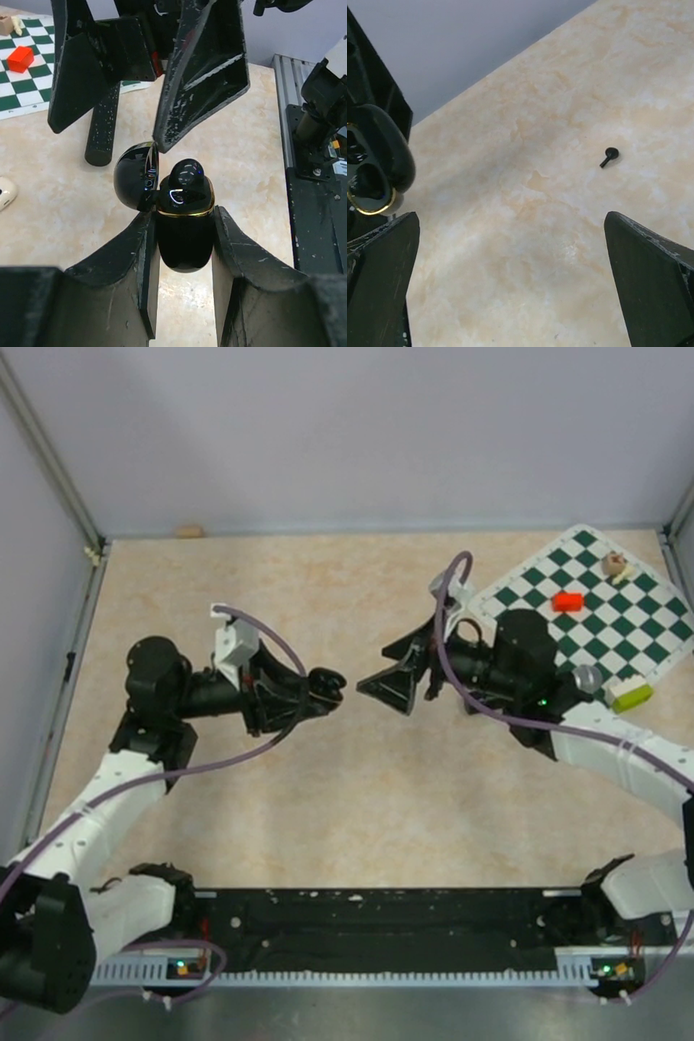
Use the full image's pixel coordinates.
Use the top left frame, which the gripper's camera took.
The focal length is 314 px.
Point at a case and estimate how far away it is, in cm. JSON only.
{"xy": [183, 242], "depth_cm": 11.3}
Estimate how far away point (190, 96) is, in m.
0.177
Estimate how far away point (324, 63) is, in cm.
47.8
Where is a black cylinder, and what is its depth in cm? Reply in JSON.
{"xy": [103, 127], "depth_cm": 47.8}
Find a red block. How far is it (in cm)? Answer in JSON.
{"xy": [20, 58], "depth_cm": 57.0}
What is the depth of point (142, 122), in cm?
55.0
